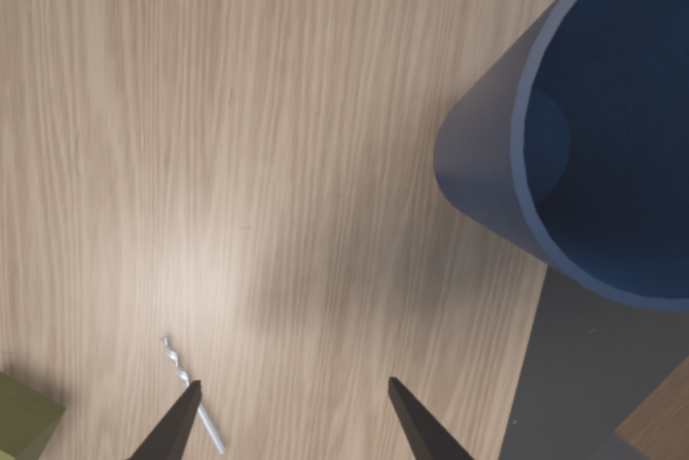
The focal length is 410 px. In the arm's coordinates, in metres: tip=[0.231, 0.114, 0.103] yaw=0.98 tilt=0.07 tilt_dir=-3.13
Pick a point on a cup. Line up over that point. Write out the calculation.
Cup: pixel (586, 140)
Going straight down, the gripper lands at: (296, 341)
Error right in the image: about 0.128 m
Error up in the image: about 0.099 m
Image right, in the arm's axes = (cos(yaw), sin(yaw)) = (cos(0.98), sin(0.98)) = (0.557, 0.830)
Image up, in the arm's axes = (-sin(yaw), cos(yaw)) = (-0.830, 0.557)
Move = error right * image right + error up * image up = 0.128 * (0.557, 0.830) + 0.099 * (-0.830, 0.557) = (-0.011, 0.161) m
Target = tip + move = (0.231, 0.114) + (-0.011, 0.161) = (0.220, 0.275) m
Distance to move = sqrt((-0.011)^2 + 0.161^2) = 0.161 m
Lined up to begin with (within 0.02 m)? 0.161 >= 0.02, so no
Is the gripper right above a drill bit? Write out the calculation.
Drill bit: pixel (202, 409)
Going straight down, the gripper lands at: (296, 341)
Error right in the image: about -0.052 m
Error up in the image: about -0.037 m
Image right, in the arm's axes = (cos(yaw), sin(yaw)) = (cos(0.98), sin(0.98)) = (0.557, 0.830)
Image up, in the arm's axes = (-sin(yaw), cos(yaw)) = (-0.830, 0.557)
Move = error right * image right + error up * image up = -0.052 * (0.557, 0.830) + (-0.037) * (-0.830, 0.557) = (0.002, -0.064) m
Target = tip + move = (0.231, 0.114) + (0.002, -0.064) = (0.233, 0.050) m
Distance to move = sqrt(0.002^2 + (-0.064)^2) = 0.064 m
Lined up (within 0.02 m)? 0.064 >= 0.02, so no
